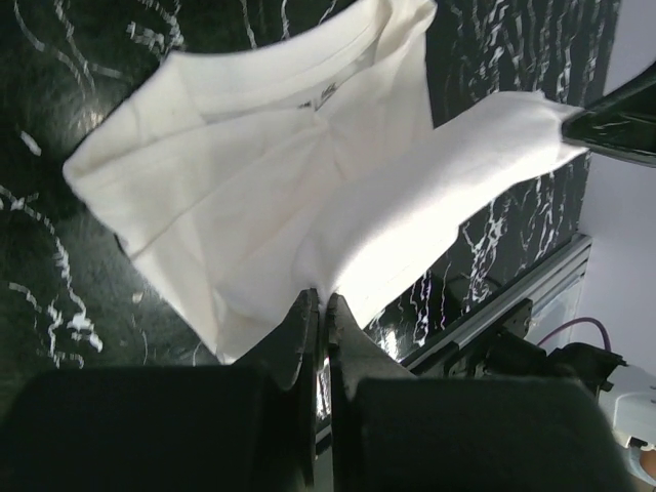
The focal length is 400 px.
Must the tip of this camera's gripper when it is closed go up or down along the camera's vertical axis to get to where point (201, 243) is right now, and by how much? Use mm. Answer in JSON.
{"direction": "up", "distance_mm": 23}

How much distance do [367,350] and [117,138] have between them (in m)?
0.176

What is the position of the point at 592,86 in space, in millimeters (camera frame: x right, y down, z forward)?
(344, -213, 516)

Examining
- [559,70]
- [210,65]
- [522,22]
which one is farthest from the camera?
[559,70]

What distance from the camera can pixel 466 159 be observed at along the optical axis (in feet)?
0.648

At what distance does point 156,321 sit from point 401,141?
0.224 m

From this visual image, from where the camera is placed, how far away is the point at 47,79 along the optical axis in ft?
0.580

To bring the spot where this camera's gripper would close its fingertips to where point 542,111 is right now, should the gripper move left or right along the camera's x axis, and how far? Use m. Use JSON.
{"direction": "right", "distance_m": 0.128}

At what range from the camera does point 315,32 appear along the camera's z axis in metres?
0.249

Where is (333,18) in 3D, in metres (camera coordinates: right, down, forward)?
(0.003, -0.148, 0.254)

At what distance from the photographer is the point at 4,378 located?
20.3 centimetres

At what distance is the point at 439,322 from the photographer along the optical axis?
1.506 ft

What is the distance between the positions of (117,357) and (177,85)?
160 millimetres

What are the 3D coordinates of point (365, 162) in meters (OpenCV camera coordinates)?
(0.027, -0.066, 0.302)

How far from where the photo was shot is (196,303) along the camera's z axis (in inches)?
9.90

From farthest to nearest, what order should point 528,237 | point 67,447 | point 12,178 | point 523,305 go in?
point 523,305 > point 528,237 > point 12,178 > point 67,447

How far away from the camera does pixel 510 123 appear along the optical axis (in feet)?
0.721

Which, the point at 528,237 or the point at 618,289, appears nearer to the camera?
the point at 528,237

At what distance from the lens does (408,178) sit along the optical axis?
0.605ft

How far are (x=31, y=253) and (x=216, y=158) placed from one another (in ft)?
0.346

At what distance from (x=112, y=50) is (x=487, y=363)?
0.531 m

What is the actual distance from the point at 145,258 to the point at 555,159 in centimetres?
24.6

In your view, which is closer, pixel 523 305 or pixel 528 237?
pixel 528 237

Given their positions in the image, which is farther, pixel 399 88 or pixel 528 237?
pixel 528 237

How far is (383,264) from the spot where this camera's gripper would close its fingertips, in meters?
0.030

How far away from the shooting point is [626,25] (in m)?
0.511

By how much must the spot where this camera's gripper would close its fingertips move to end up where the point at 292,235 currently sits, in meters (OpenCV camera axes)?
(-0.022, -0.029, 0.115)
